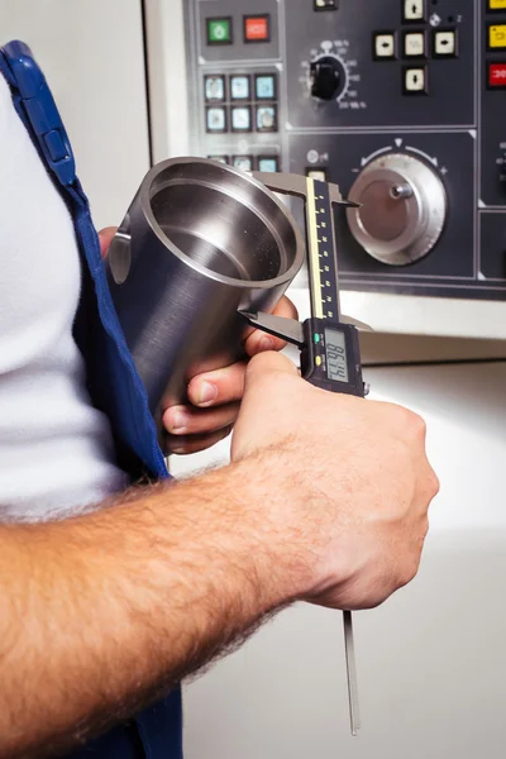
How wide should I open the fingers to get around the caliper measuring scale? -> Looks like 0.063 m.
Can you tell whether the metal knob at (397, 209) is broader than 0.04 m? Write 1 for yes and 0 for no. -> 1
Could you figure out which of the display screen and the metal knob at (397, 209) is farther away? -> The metal knob.
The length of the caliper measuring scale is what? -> That's around 0.317 m.
